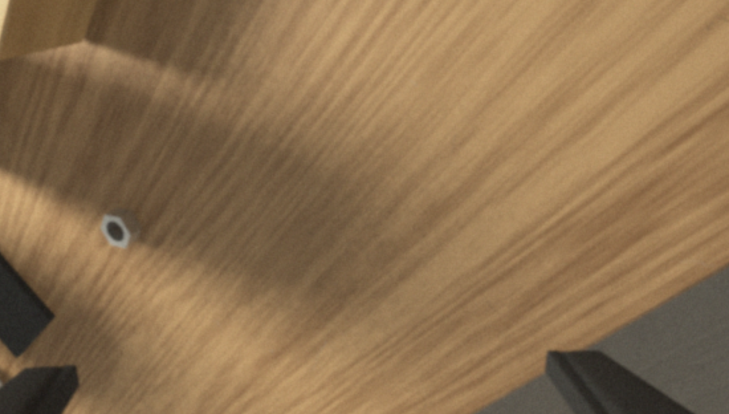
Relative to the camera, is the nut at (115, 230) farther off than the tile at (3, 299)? Nope
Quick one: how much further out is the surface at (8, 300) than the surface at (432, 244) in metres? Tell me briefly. Close to 0.085 m.
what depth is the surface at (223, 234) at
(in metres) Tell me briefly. It's roughly 0.187 m from the lens.
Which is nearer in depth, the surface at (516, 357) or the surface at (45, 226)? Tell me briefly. The surface at (516, 357) is closer to the camera.
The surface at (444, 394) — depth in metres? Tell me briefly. Approximately 0.183 m.
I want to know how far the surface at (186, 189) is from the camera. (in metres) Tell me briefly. It's roughly 0.185 m from the lens.
